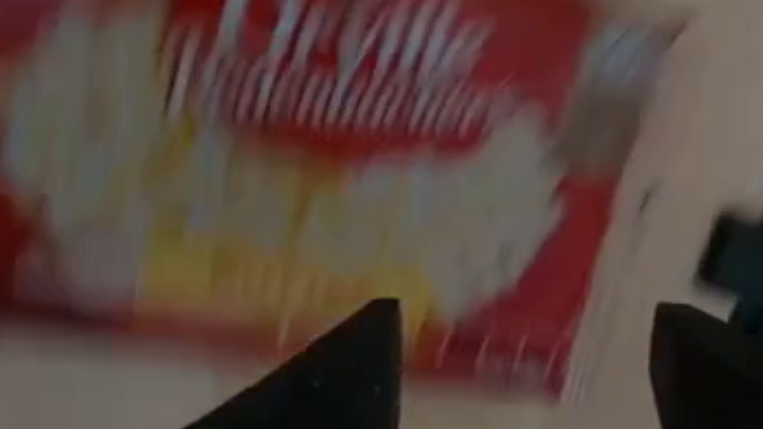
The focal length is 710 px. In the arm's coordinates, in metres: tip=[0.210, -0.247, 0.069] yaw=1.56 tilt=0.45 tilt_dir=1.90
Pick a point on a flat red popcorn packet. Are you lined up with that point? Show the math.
Flat red popcorn packet: pixel (234, 137)
Where the gripper would land: (386, 232)
Gap right in the image ≈ -0.034 m
Gap up in the image ≈ 0.026 m
Image right, in the arm's axes = (cos(yaw), sin(yaw)) = (cos(1.56), sin(1.56)) = (0.011, 1.000)
Image up, in the arm's axes = (-sin(yaw), cos(yaw)) = (-1.000, 0.011)
Move = gap right × image right + gap up × image up = -0.034 × (0.011, 1.000) + 0.026 × (-1.000, 0.011) = (-0.026, -0.034) m
Goal = tip + move = (0.210, -0.247) + (-0.026, -0.034) = (0.184, -0.281) m
Length of the move = √((-0.026)² + (-0.034)²) = 0.043 m
Lined up (within 0.02 m)? 0.043 ≥ 0.02, so no
